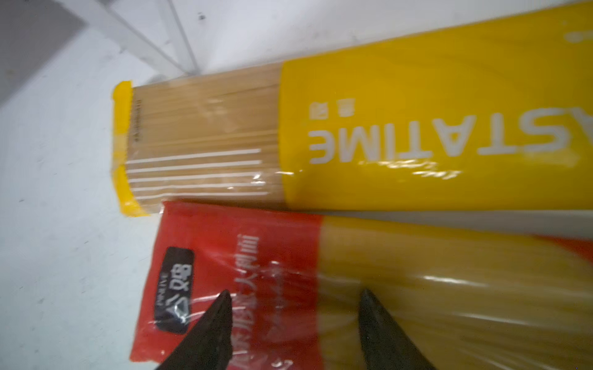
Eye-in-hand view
Q: Compare the yellow pack at (x=417, y=128) with the spot at (x=69, y=135): which one is closer to the camera?
A: yellow pack at (x=417, y=128)
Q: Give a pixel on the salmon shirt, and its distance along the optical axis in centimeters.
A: no salmon shirt visible
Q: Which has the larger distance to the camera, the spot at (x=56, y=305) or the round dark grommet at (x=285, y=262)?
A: round dark grommet not found
Q: Give the 3D distance separating the red pack at (x=256, y=256) and the spot at (x=83, y=236). [centimeters] No need to be exact. Leave out the unit.
A: 17
